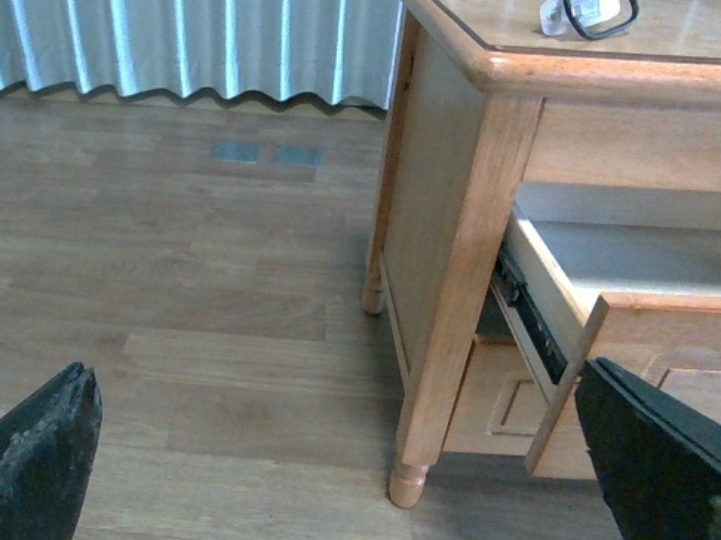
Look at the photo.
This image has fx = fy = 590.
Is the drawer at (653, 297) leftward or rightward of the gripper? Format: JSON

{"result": "right"}

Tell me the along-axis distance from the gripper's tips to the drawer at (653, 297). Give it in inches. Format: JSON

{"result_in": 7.2}

